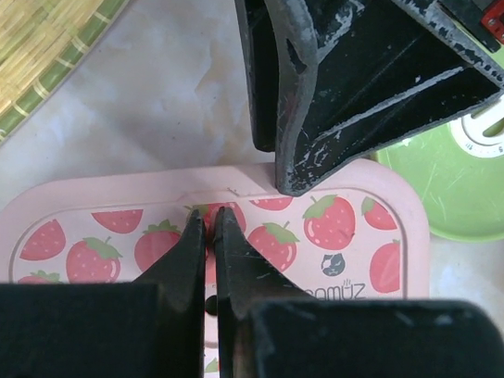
**Question:** Would the right arm have the shorter reach to the green round lid, if arms stood at the photo's left and right edges?
Options: no | yes
**Answer:** yes

**Question:** Swiping the green round lid away from the gripper: left or right, from the camera's view?
Options: left | right
**Answer:** right

**Question:** Which side edge of the image, left or right, would the pink strawberry-print container at (84,231) reach first if pushed sideways along the shortest route out?
Options: right | left
**Answer:** left

